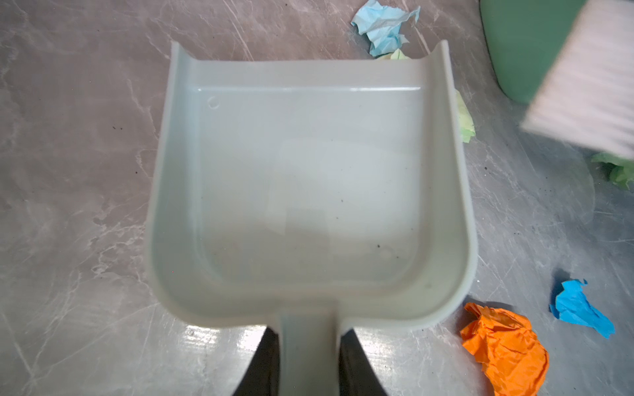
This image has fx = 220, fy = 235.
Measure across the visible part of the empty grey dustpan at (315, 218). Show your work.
Actual size ≈ 12.0 cm
Edge pixels: (147, 219), (473, 218)
Size in the image = √((473 - 147)² + (219 - 218)²) = 326 px
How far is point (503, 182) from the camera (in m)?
0.288
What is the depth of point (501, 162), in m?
0.290
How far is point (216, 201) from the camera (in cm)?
10.2
